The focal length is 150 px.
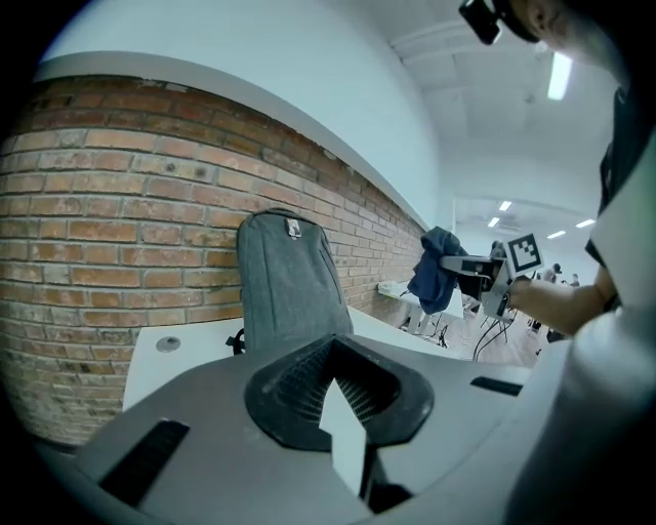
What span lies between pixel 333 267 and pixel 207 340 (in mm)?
416

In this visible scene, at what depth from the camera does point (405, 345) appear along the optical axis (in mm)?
469

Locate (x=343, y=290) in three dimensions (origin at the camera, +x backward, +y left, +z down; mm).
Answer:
(-858, -72, 168)

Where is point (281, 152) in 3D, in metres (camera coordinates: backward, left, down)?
(-0.460, 0.173, -0.379)

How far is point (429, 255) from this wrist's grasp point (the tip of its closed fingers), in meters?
0.281

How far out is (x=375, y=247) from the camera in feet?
3.374

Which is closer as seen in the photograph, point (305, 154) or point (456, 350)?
point (305, 154)

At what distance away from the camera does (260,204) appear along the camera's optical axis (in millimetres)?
459

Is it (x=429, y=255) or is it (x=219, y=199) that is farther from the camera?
(x=219, y=199)

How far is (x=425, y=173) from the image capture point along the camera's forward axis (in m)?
1.207

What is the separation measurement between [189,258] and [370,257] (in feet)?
3.043

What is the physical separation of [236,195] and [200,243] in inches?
6.86

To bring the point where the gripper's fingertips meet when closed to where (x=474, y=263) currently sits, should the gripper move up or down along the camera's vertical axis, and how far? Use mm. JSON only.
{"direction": "up", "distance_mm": 50}

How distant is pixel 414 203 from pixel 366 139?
726 mm

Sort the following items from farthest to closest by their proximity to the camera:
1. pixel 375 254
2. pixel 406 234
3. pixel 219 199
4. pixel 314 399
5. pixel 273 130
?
pixel 406 234 > pixel 375 254 > pixel 273 130 > pixel 219 199 > pixel 314 399

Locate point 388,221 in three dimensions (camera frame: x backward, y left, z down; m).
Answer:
(-1.108, -0.436, -0.295)

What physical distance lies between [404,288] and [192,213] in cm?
146.0

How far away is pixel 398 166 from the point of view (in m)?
0.771

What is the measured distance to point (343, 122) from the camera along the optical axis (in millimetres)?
439

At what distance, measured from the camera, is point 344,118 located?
1.430 ft

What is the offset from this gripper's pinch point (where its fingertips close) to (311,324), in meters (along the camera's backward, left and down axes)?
(-0.207, 0.051, 0.084)

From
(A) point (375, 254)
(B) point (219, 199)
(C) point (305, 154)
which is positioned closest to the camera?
(B) point (219, 199)

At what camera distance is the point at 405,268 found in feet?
5.205

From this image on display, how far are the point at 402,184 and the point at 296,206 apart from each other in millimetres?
694

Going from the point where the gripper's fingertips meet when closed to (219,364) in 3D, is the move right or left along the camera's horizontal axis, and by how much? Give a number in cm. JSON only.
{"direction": "left", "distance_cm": 6.4}

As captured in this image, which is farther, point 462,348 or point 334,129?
point 462,348

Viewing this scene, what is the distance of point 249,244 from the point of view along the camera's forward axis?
1.116ft
